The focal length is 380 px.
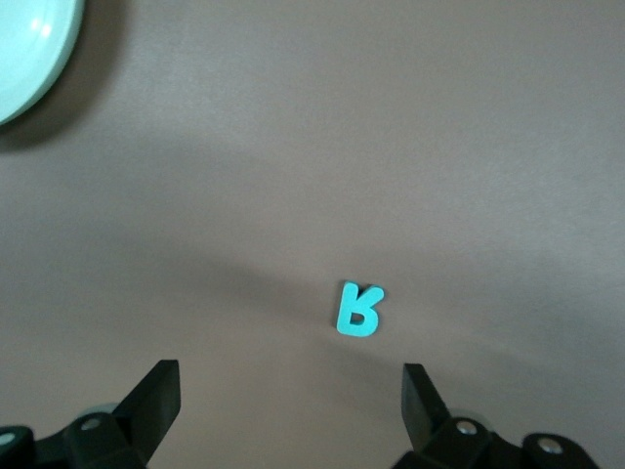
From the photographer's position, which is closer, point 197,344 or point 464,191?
point 464,191

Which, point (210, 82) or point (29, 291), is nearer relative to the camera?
point (210, 82)

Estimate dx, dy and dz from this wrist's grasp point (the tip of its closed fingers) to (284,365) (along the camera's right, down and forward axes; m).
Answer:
(-0.011, 0.024, 0.093)

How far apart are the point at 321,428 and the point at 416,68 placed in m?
0.242

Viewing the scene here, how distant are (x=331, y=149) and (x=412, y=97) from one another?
57 millimetres

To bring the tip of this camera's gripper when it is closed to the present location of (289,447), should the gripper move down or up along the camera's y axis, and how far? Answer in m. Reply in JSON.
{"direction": "down", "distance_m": 0.085}

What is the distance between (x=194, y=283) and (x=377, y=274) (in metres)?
0.121

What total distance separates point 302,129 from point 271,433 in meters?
0.208

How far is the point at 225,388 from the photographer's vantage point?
26.3cm

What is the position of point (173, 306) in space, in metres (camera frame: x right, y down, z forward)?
(-0.097, 0.046, 0.257)

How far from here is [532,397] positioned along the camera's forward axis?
0.808 feet

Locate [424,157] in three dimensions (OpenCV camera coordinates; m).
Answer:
(0.066, -0.049, 0.230)

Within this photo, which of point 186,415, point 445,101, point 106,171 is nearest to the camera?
point 445,101

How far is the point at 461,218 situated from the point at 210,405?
212 mm

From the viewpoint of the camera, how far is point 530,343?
0.793 ft

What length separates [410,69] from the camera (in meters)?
0.223

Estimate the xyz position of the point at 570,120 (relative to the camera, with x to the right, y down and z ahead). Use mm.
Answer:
(150, -69, 220)

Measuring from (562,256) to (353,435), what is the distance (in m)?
0.180

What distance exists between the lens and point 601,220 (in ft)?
0.746

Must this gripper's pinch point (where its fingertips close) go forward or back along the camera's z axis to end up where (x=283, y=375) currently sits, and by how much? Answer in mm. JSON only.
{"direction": "forward", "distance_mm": 94}

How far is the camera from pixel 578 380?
0.243 meters

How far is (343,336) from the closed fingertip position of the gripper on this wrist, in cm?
9.1

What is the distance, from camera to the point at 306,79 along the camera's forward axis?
228mm

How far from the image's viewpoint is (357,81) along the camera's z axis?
22.6 centimetres

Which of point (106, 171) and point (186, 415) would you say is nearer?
point (106, 171)

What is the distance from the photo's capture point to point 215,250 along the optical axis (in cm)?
24.9

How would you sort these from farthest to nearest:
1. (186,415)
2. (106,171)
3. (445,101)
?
(186,415)
(106,171)
(445,101)
